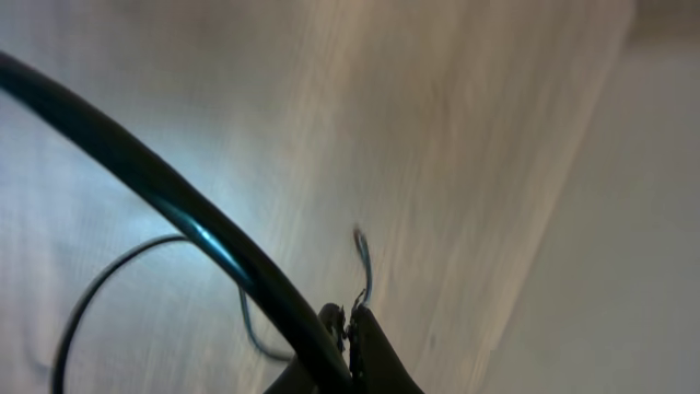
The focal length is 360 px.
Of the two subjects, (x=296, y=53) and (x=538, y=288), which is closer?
(x=296, y=53)

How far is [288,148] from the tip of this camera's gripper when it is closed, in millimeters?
207

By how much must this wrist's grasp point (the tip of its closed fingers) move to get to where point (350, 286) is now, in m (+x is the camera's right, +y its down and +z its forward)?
(0.000, 0.055, 0.262)

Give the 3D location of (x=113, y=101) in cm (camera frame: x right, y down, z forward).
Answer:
(-14.7, -6.0, 21.8)

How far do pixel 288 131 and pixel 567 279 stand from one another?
426 mm

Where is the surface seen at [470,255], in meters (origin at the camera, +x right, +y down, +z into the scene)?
(0.148, 0.071, 0.439)

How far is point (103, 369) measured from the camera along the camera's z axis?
10.39 inches

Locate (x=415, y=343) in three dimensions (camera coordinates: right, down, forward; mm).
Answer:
(79, 179, 437)

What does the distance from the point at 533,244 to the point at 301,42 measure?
0.422m

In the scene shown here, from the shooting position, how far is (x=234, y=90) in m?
0.250

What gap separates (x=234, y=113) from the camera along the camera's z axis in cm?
25.5

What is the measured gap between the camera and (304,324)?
0.197 feet

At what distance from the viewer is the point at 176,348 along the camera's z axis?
0.287m

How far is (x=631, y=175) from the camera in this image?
430 millimetres

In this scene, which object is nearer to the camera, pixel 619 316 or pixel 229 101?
pixel 229 101

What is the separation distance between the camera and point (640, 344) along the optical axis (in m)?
0.404

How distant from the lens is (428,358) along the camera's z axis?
1.516 feet

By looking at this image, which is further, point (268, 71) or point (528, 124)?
point (528, 124)

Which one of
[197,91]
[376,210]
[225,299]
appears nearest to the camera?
[197,91]

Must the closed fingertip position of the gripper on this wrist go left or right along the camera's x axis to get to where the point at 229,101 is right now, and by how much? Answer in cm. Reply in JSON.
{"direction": "left", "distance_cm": 8.5}

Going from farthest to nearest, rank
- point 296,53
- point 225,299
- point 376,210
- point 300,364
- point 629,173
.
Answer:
1. point 629,173
2. point 376,210
3. point 225,299
4. point 296,53
5. point 300,364

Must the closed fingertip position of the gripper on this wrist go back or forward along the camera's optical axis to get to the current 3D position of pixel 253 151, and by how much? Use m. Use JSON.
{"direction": "forward", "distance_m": 0.174}

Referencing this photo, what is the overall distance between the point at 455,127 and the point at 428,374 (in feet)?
1.076

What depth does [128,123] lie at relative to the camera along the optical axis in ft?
0.738

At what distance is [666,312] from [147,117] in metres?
0.538

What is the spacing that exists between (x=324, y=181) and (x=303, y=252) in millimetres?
67

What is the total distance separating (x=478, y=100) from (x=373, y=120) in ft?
0.422
